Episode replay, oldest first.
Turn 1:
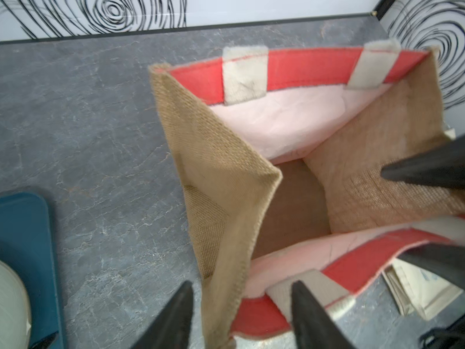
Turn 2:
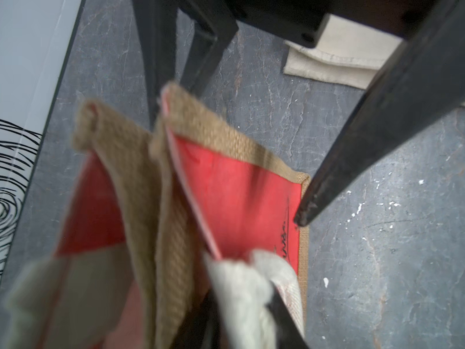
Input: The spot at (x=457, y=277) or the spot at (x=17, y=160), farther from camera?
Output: The spot at (x=17, y=160).
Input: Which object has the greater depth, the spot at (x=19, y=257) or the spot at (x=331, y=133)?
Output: The spot at (x=19, y=257).
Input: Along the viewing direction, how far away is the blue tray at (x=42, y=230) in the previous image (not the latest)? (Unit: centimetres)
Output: 29.0 cm.
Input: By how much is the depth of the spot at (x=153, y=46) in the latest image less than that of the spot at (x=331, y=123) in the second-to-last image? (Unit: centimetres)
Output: 16.2 cm.
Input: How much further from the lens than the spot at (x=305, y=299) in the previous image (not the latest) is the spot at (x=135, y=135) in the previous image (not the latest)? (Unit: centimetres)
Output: 28.2 cm.
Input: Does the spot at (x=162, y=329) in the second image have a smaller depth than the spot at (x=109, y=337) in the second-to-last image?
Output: Yes.
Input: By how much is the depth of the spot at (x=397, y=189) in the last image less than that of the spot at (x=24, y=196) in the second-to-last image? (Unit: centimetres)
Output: 6.3 cm.
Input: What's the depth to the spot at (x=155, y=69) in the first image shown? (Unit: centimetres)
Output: 11.7 cm.
